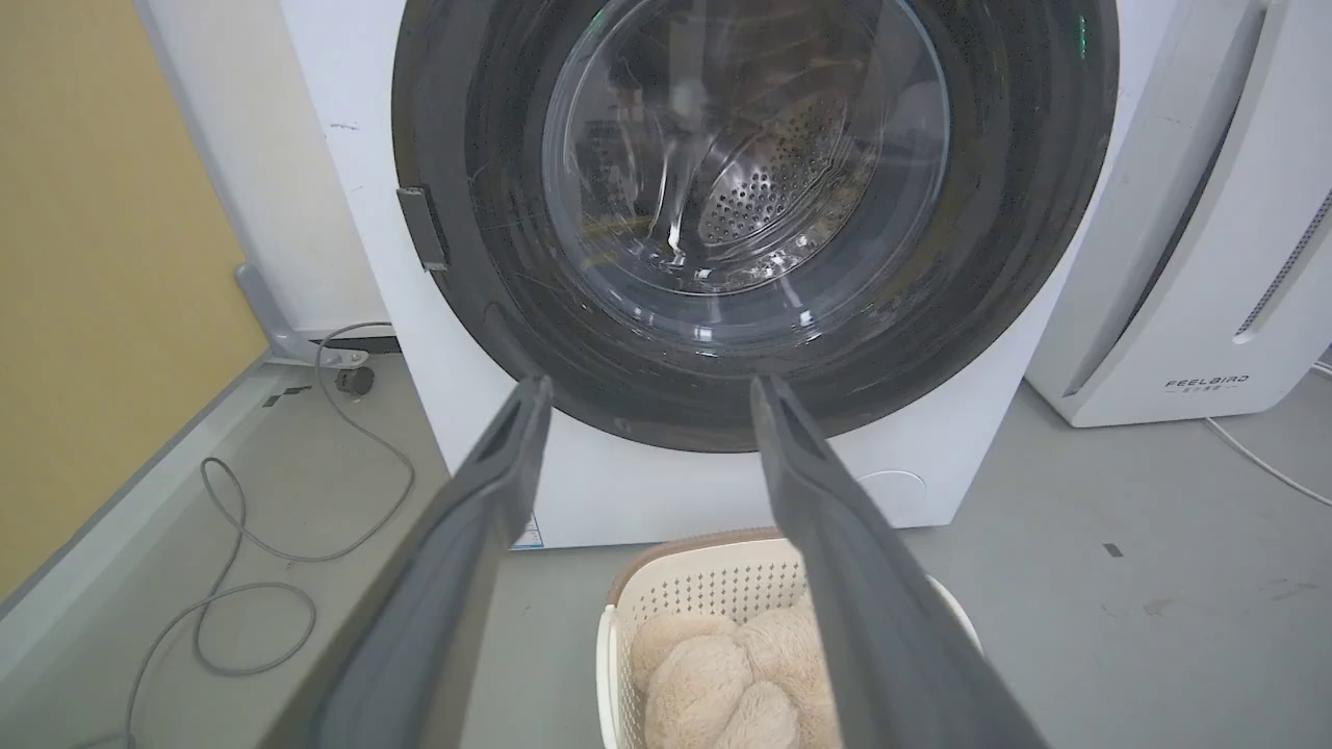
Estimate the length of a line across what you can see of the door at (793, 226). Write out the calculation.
Real size ≈ 47.7 cm
Endpoints: (433, 226), (1076, 226)
Size in pixels = 1076 - 433 = 643 px
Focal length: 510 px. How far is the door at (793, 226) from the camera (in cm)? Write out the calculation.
Distance = focal length * real size / size in pixels = 510 * 47.7 / 643 = 37.8 cm
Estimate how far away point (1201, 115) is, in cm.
55.3
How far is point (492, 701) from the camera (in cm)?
54.1
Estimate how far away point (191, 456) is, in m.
0.852
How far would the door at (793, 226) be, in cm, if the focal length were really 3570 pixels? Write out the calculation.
Distance = focal length * real size / size in pixels = 3570 * 47.7 / 643 = 264.8 cm
